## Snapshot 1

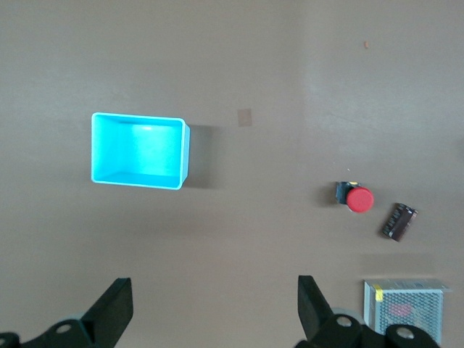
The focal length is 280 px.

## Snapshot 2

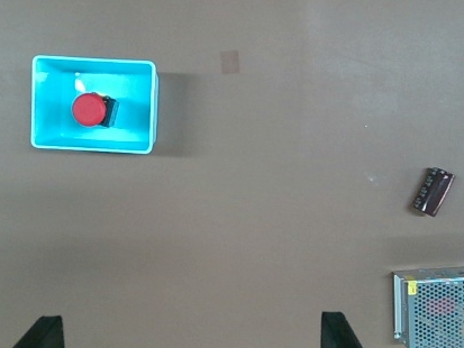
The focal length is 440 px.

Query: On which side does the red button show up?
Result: left
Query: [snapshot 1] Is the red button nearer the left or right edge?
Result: right
